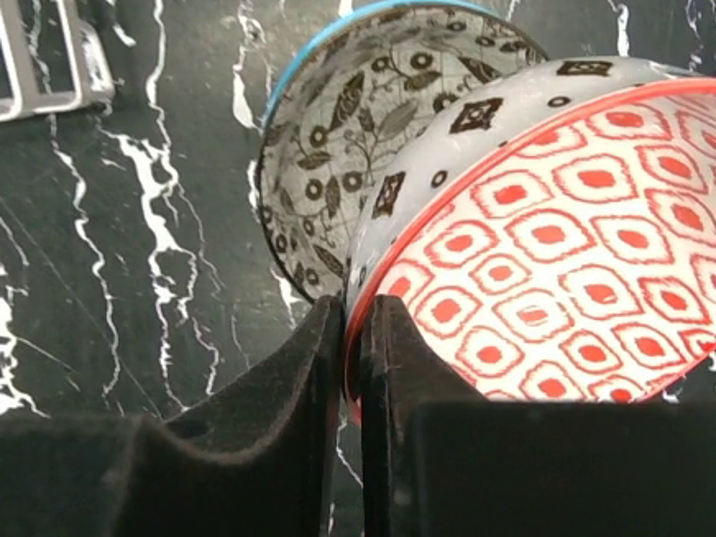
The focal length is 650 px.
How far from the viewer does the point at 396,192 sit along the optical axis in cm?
12.5

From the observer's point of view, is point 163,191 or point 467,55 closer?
point 467,55

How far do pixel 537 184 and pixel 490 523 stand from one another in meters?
0.162

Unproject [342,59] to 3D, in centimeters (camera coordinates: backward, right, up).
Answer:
(-23.1, -0.5, 7.5)

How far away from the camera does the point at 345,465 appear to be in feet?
1.261

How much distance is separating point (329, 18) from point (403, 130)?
0.341 feet

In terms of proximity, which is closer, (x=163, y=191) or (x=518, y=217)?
(x=518, y=217)

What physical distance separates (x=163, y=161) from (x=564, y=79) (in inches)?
10.04

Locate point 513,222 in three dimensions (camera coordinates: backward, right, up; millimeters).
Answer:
(-191, 47, 14)

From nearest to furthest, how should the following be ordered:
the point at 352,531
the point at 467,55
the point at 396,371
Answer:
the point at 396,371 < the point at 467,55 < the point at 352,531

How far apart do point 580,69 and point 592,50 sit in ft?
0.756

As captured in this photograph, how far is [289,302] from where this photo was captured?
0.356m

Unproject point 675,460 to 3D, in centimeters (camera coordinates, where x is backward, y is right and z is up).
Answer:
(-3.2, 1.6, -1.0)

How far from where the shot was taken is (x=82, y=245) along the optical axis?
0.342 m

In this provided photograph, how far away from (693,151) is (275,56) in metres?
0.218

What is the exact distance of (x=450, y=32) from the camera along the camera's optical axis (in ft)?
0.734

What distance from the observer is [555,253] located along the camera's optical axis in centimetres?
19.2

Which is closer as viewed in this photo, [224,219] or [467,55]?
[467,55]

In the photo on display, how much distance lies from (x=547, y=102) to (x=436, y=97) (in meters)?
0.137

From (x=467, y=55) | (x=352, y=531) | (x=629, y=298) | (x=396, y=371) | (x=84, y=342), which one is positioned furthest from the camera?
(x=352, y=531)

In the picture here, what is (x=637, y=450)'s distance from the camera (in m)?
0.032

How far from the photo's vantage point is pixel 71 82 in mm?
318

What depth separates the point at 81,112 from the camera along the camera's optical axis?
323 millimetres
